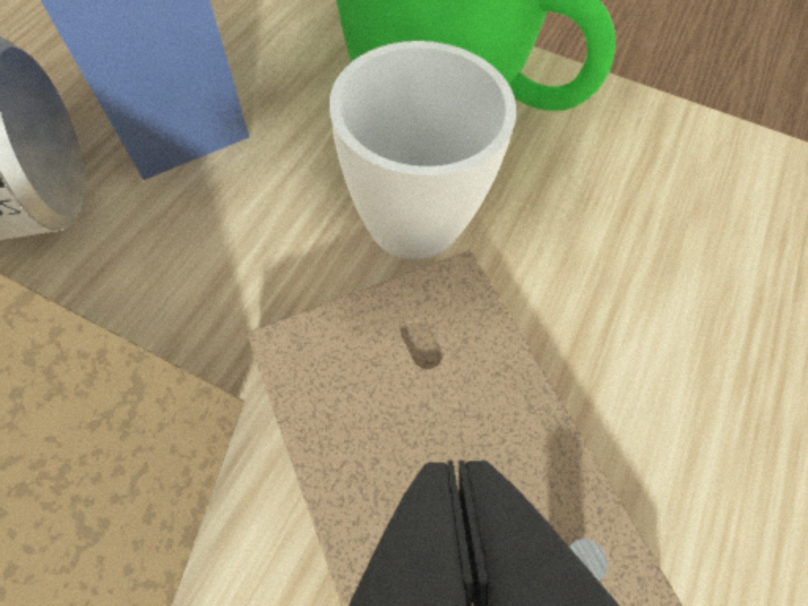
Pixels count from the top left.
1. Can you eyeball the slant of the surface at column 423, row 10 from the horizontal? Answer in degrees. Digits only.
89
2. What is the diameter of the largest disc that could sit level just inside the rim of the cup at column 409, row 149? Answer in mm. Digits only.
51
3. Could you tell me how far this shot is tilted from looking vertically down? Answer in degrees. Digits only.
28
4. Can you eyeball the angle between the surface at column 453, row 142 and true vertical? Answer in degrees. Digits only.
11
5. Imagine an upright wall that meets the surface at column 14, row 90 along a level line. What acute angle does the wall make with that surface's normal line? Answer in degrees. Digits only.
90
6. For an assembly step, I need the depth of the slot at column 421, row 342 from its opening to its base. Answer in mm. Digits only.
4
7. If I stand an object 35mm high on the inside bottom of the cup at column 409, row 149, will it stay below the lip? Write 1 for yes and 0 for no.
1
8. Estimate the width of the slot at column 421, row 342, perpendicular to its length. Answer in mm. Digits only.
10
